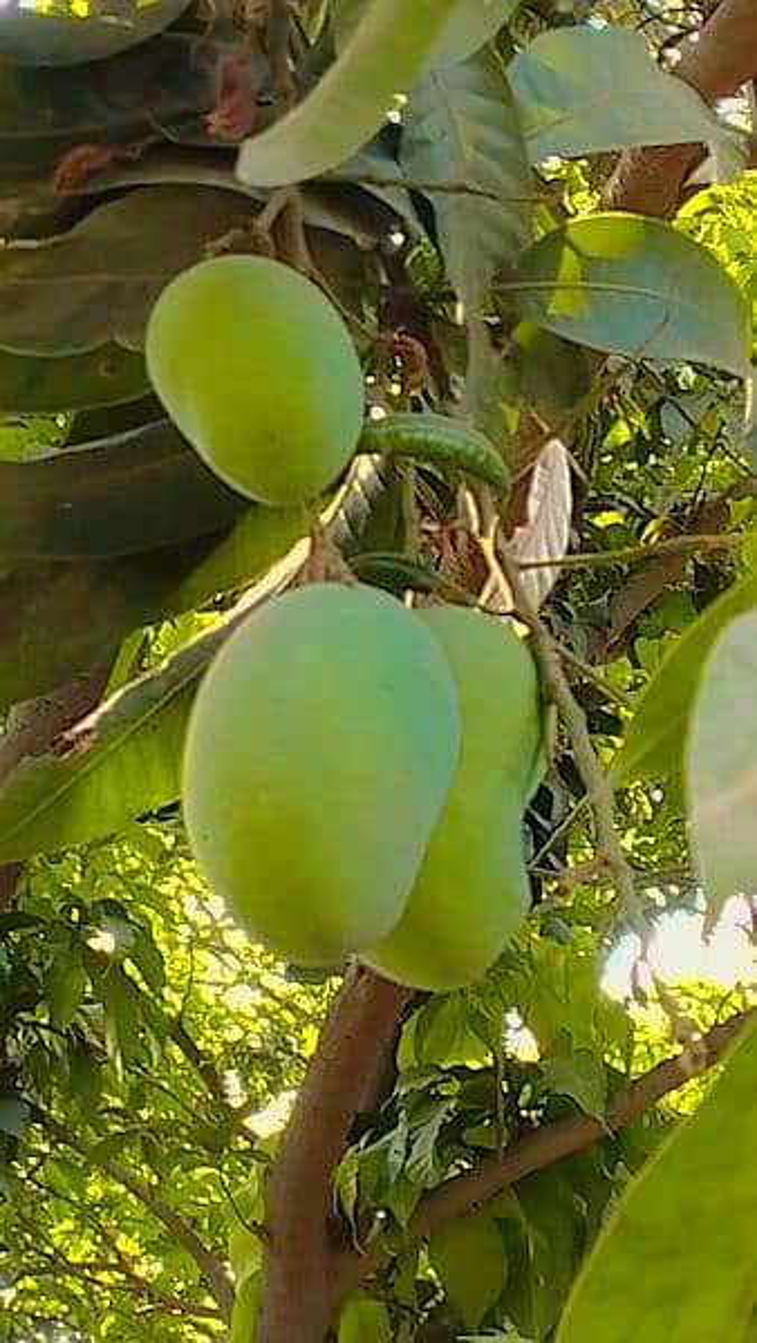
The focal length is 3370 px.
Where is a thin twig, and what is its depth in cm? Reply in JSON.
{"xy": [592, 780], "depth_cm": 90.9}
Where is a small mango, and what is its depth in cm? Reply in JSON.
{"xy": [258, 377], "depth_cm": 91.3}
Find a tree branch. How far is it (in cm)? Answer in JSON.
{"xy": [155, 1207], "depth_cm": 260.9}
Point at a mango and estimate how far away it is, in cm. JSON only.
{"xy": [473, 813], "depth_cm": 89.7}
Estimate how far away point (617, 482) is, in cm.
250.8
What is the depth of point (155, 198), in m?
1.039
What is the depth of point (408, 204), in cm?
108.3
